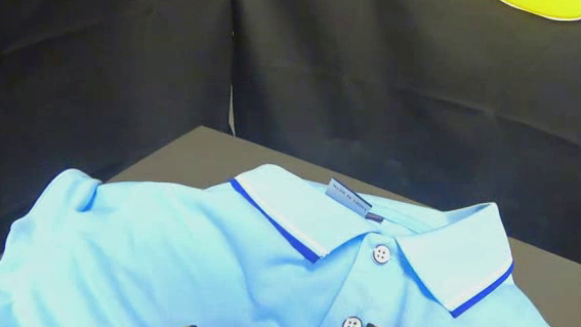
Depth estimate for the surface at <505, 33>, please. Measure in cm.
Approximately 53 centimeters.
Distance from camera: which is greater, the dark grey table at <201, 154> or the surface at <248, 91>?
The surface at <248, 91> sits farther back.
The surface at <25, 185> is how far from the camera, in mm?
The surface at <25, 185> sits about 509 millimeters away.
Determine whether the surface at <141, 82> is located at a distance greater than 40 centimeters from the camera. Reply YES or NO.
YES
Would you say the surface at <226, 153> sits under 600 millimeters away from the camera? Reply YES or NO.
YES
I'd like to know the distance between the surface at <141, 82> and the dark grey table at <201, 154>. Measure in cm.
approx 39 centimeters
